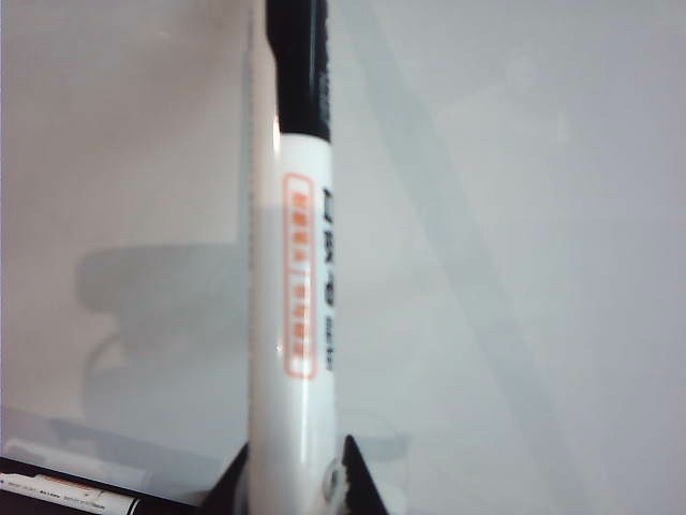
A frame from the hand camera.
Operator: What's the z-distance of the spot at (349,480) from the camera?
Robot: 8.3 centimeters or so.
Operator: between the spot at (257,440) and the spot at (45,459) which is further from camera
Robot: It would be the spot at (45,459).
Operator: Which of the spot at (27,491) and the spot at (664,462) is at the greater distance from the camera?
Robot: It would be the spot at (27,491).
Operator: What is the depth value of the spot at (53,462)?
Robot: Around 34.0 centimeters.
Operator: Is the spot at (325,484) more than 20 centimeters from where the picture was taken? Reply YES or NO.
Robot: NO
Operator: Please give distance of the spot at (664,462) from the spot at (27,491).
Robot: The distance is about 40.4 centimeters.
